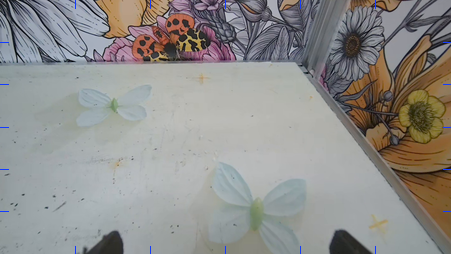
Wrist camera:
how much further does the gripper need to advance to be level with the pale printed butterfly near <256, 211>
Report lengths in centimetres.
Approx. 9 cm
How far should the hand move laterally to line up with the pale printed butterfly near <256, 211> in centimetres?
Right 3 cm
